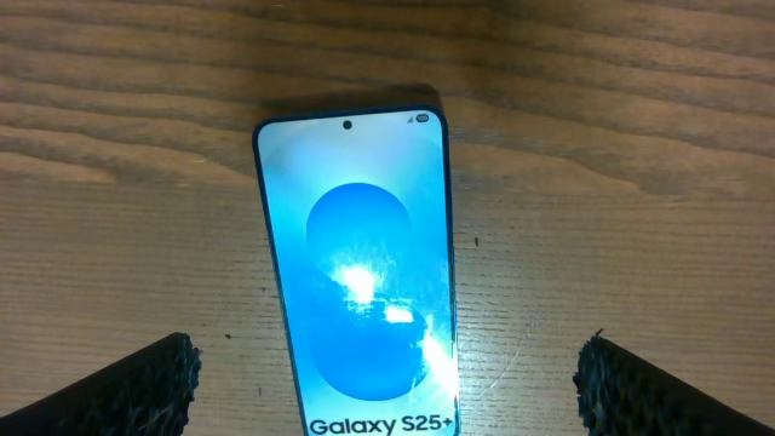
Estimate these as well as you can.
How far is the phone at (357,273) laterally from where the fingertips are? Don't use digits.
thirteen millimetres left
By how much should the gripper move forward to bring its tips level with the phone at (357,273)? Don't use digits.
sixty-nine millimetres
